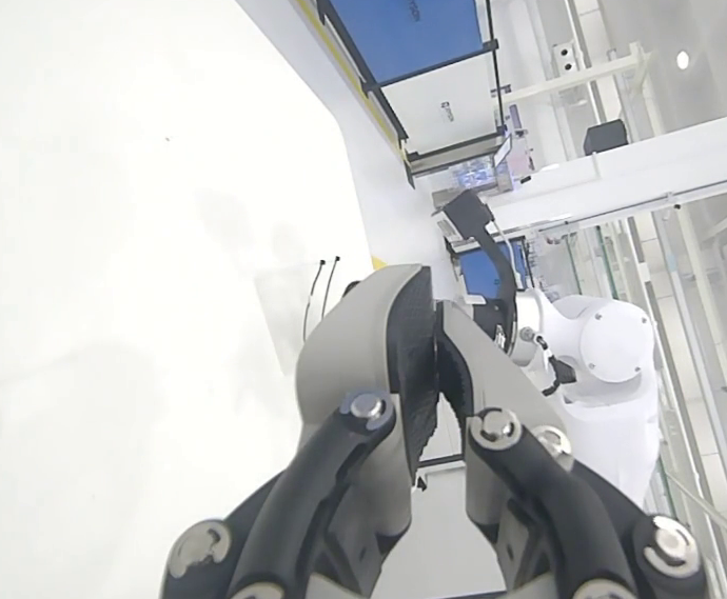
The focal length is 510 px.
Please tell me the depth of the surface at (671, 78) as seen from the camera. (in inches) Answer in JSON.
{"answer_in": 144.8}
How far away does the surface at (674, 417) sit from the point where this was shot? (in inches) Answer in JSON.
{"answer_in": 172.0}
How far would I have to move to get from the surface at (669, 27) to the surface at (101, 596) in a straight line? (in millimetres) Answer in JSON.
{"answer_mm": 4776}
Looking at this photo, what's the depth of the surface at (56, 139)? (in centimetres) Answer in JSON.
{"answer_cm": 27.6}
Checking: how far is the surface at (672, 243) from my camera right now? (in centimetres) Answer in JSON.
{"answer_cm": 406.6}
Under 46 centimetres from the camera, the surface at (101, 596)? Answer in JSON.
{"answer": true}
